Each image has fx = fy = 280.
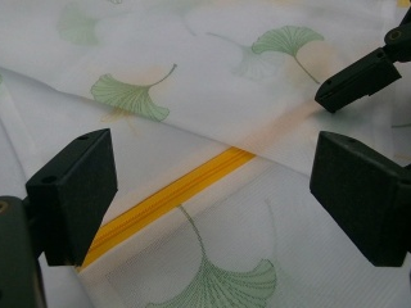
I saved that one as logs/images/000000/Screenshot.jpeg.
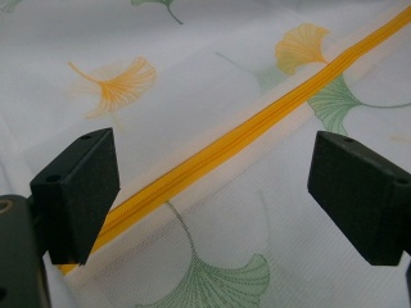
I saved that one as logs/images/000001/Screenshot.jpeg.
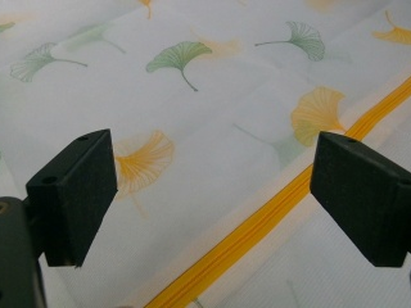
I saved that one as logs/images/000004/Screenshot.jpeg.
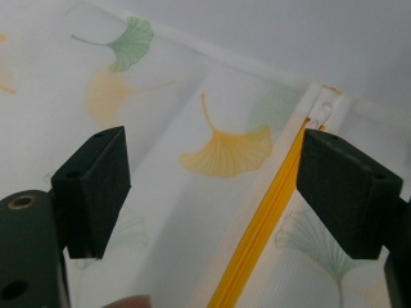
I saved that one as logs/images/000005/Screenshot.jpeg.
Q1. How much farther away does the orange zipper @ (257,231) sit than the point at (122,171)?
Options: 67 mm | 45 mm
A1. 45 mm

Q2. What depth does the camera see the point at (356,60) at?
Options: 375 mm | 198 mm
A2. 198 mm

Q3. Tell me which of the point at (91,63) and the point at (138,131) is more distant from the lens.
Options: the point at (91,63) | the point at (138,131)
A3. the point at (91,63)

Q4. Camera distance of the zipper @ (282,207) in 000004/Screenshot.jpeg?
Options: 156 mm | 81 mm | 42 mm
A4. 156 mm

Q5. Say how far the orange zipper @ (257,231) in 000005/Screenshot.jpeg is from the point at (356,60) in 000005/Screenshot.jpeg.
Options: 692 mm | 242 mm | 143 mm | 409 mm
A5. 143 mm

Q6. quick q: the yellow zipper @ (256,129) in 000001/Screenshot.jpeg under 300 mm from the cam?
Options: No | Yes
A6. Yes

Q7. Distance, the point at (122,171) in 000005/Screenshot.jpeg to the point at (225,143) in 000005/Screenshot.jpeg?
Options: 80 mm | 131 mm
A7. 80 mm

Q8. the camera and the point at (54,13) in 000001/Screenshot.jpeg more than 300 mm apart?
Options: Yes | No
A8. No

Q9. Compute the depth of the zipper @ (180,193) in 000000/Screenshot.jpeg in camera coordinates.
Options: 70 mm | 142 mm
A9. 142 mm

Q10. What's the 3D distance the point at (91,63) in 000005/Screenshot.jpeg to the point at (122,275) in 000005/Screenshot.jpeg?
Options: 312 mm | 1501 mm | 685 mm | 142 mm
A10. 142 mm

